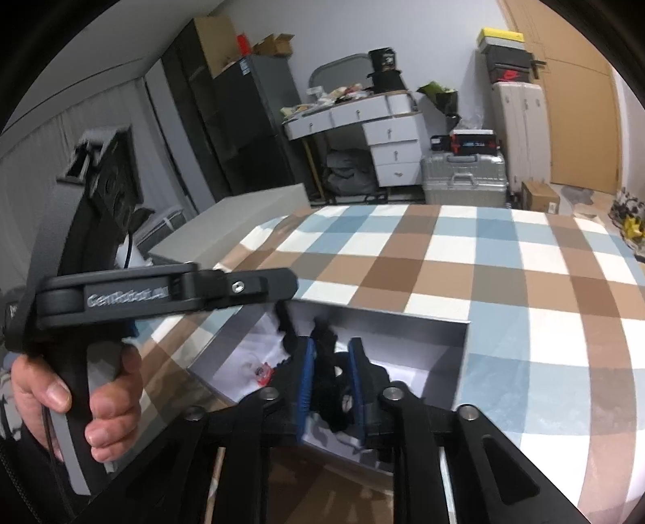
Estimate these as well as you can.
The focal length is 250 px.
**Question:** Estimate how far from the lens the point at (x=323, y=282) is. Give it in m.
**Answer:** 0.315

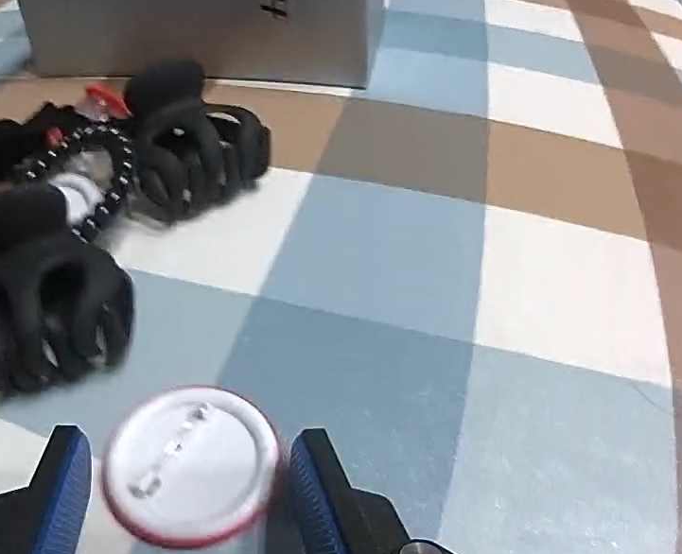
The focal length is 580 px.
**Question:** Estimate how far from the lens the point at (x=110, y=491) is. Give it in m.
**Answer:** 0.120

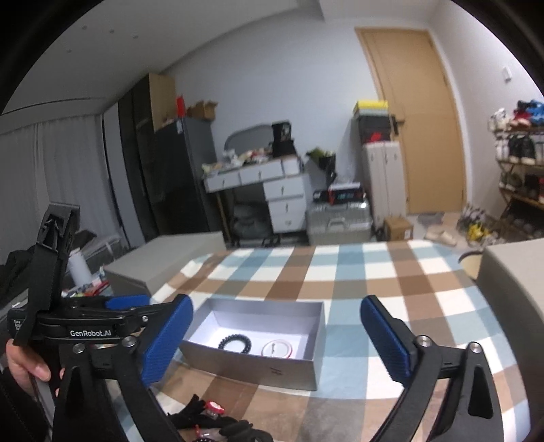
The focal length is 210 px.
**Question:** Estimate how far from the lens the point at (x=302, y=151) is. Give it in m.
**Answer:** 1.989

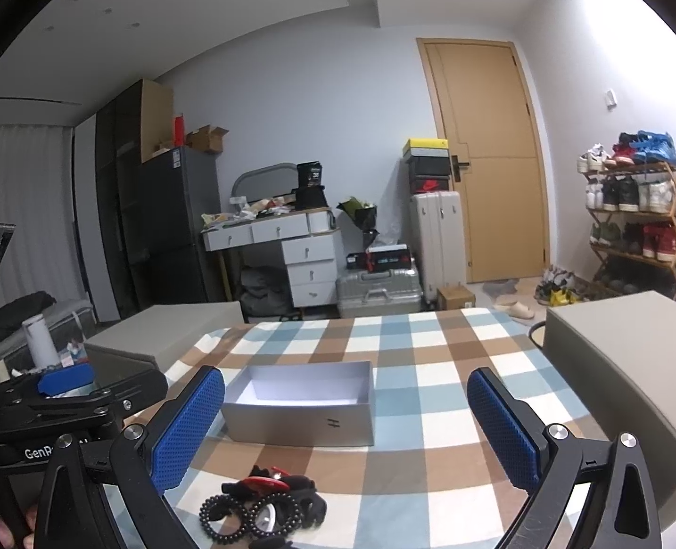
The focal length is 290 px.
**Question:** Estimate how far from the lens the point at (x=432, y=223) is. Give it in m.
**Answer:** 1.657

